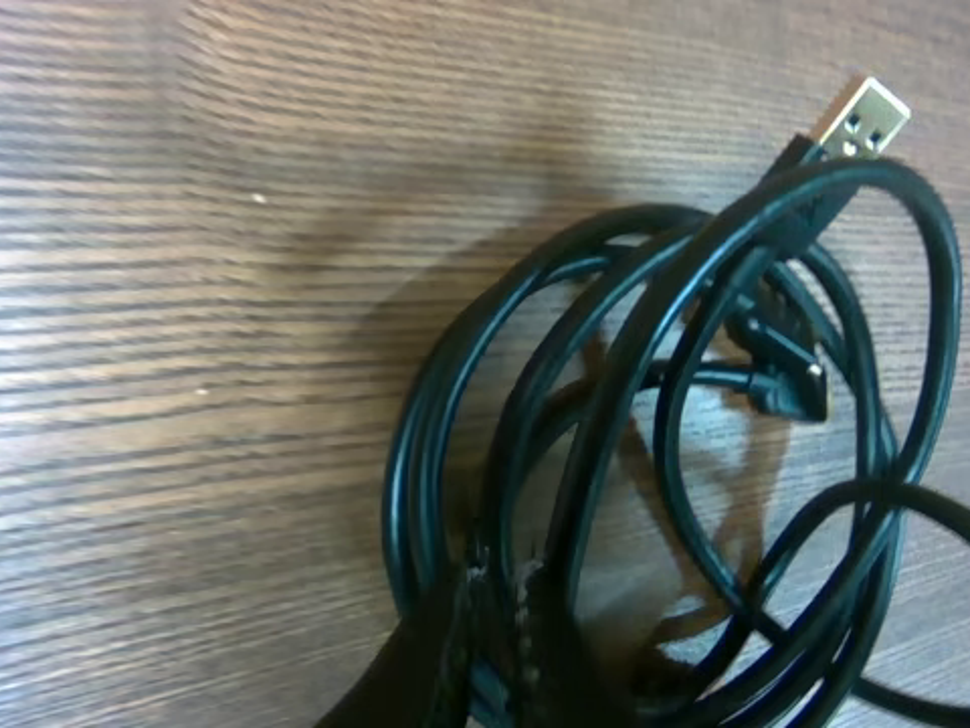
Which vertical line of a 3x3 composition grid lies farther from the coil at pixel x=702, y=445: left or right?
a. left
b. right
a.
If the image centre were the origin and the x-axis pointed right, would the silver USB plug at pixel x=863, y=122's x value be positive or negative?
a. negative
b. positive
b.
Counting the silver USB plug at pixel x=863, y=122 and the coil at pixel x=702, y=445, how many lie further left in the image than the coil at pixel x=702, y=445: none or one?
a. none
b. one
a.
